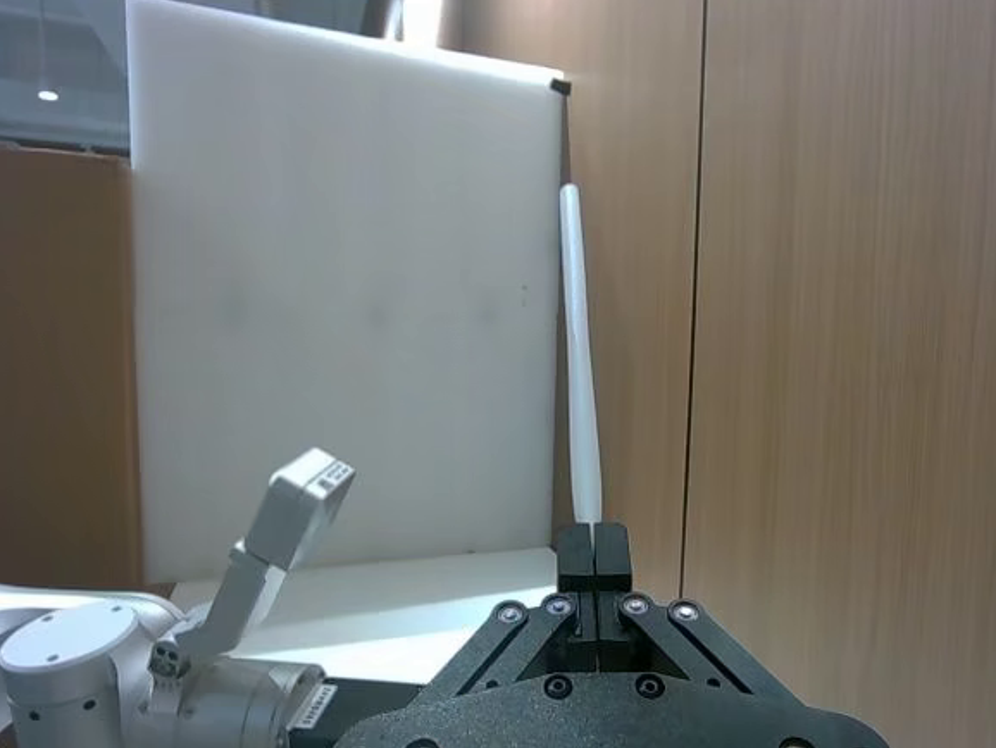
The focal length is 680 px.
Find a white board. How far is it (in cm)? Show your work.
Position in the image: (347, 233)
Endpoints: (343, 36), (358, 561)
Apparent span = √((358 - 343)² + (561 - 36)²) = 525 px
Actual span ≈ 67.4 cm
Depth = focal length × actual span / apparent span = 680 × 67.4 / 525 = 87.3 cm
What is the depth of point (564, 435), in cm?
96.7
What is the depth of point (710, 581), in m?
0.629
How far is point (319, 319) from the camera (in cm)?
85.6
